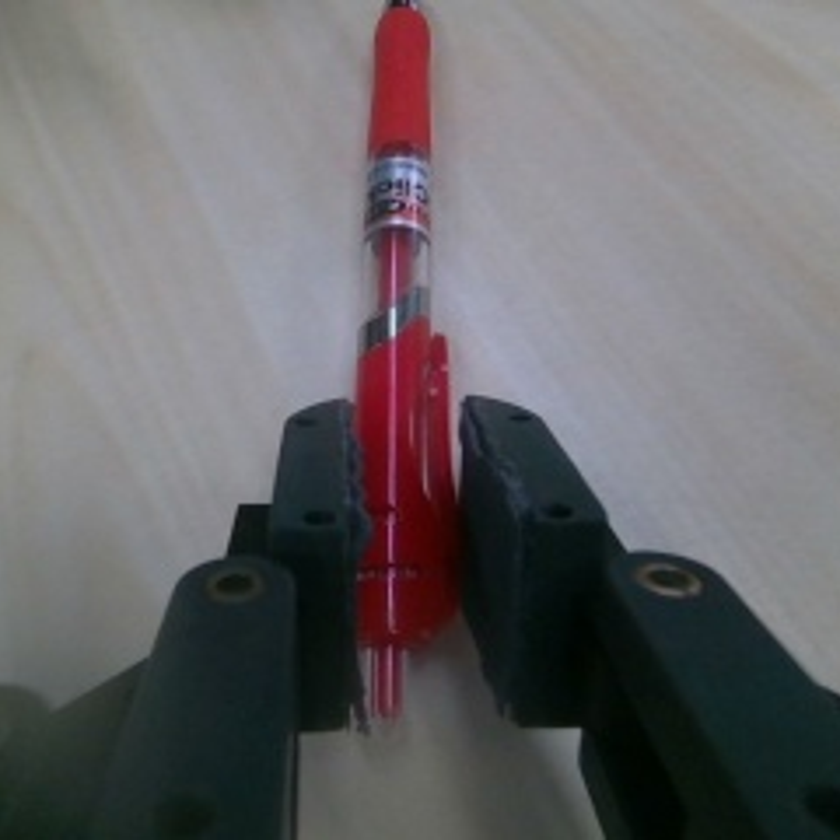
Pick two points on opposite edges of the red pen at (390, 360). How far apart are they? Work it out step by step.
Physical span ≈ 1.3 cm
Edge pixels: (358, 360), (446, 360)
Apparent span = 446 - 358 = 88 px
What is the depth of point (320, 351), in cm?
13.1
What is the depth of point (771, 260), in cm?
13.2
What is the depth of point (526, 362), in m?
0.126
